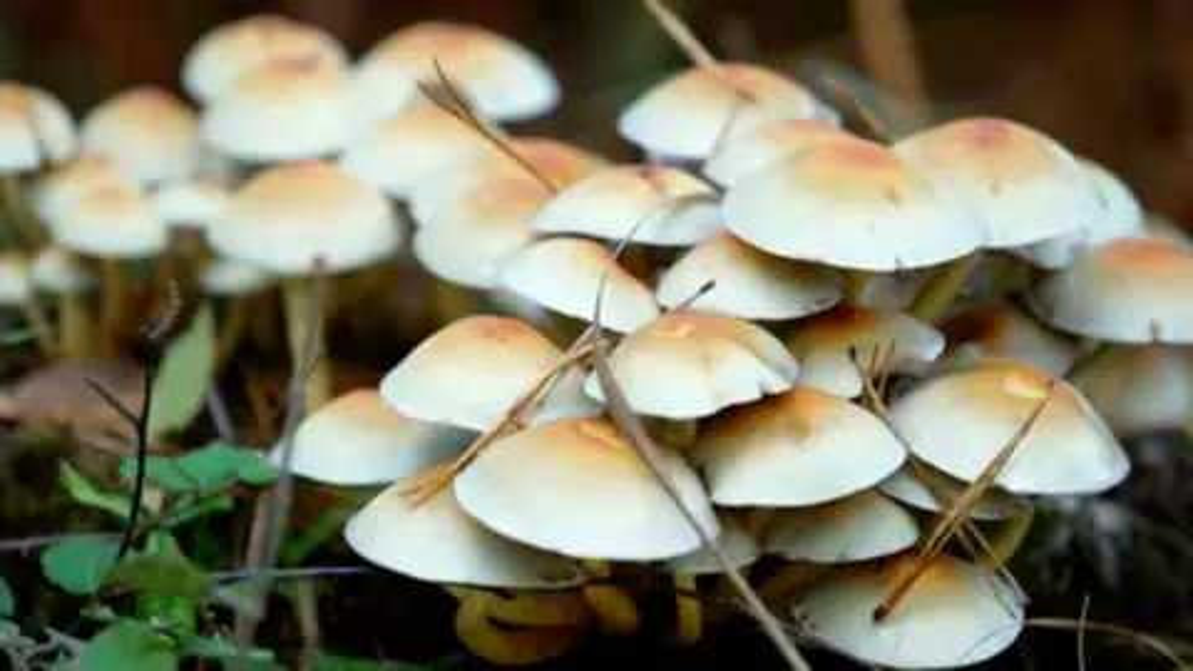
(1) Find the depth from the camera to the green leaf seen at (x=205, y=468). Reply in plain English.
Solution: Depth: 39.0 cm.
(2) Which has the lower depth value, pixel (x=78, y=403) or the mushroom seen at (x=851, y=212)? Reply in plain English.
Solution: The mushroom seen at (x=851, y=212), it seems.
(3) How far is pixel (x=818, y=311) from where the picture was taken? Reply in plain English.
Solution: 37.5 cm or so.
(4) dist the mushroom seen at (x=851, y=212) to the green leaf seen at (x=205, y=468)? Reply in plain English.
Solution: That's roughly 12.4 cm.
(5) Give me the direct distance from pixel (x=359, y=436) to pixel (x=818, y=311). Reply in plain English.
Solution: Around 8.3 cm.
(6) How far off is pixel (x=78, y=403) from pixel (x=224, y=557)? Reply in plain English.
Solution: Close to 8.8 cm.
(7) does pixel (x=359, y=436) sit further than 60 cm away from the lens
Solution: No.
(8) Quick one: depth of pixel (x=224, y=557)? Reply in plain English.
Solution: Close to 40.9 cm.
